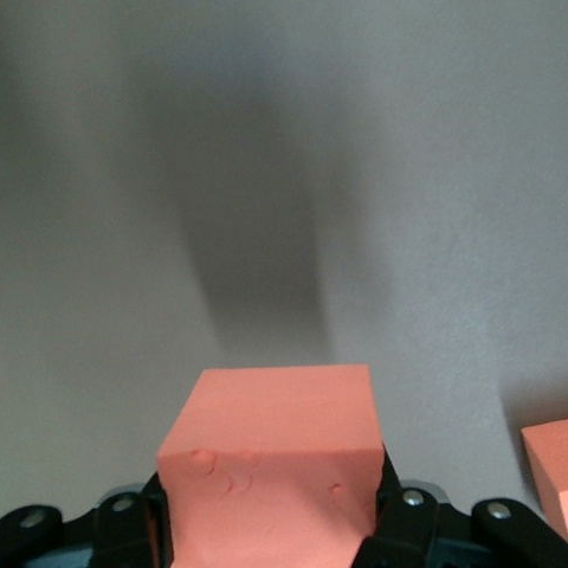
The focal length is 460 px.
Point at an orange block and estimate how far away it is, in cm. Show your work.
Pixel: (270, 456)
Opposite edges: (157, 466), (381, 466)
Size in the image = 381 - 157 = 224 px
Real size ≈ 5.7 cm
Depth = focal length · real size / size in the image = 460 · 5.7 / 224 = 11.7 cm
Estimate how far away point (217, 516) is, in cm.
11.9
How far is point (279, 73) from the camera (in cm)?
24.9
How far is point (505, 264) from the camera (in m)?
0.254
